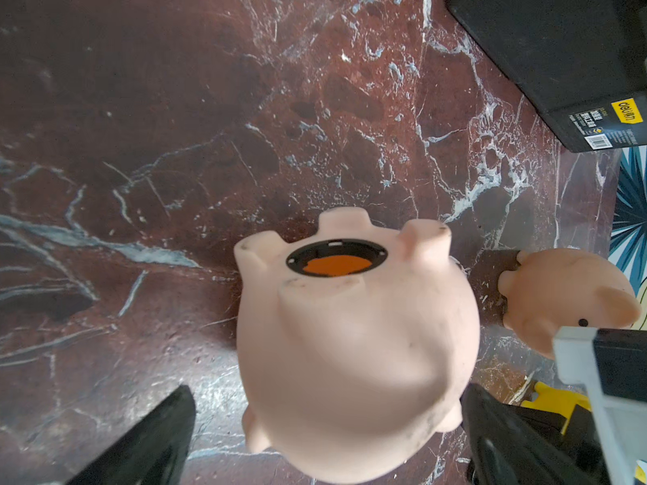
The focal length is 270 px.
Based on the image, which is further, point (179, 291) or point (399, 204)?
point (399, 204)

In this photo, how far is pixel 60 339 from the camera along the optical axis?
0.385ft

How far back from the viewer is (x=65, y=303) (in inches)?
4.63

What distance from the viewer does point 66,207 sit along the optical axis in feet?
0.378

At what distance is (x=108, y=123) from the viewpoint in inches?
4.73

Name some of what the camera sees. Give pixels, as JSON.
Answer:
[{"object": "pale pink pig", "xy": [352, 336]}]

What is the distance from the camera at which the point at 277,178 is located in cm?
16.3

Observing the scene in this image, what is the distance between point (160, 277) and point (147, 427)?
76 millimetres

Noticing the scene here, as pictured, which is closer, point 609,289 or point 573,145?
point 609,289

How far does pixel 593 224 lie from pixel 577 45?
0.412 meters

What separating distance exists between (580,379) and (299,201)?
0.203 m

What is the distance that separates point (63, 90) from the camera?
11.2cm

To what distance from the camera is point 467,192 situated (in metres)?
0.271

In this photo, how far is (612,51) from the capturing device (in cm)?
22.5

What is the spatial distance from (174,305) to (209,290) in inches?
0.69

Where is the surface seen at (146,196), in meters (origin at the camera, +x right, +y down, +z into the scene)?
(-0.084, -0.020, 0.130)

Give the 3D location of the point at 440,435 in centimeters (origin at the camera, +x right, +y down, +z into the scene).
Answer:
(12.1, 18.7, 27.9)

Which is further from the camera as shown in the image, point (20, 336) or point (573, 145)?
point (573, 145)
